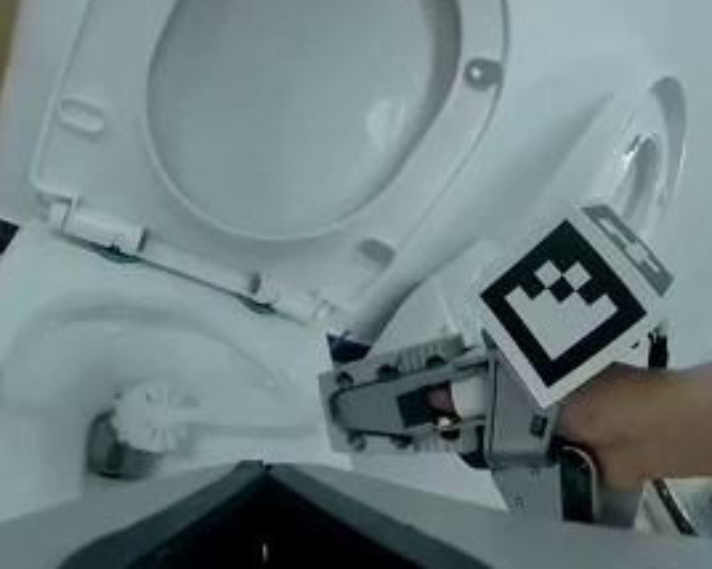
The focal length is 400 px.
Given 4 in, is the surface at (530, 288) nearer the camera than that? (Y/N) N
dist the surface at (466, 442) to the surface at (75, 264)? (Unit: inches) 13.7 in
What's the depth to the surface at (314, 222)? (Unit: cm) 38.0 cm
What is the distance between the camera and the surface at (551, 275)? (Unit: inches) 6.8 in
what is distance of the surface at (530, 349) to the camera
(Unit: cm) 17.6 cm
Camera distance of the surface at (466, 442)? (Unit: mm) 230 mm
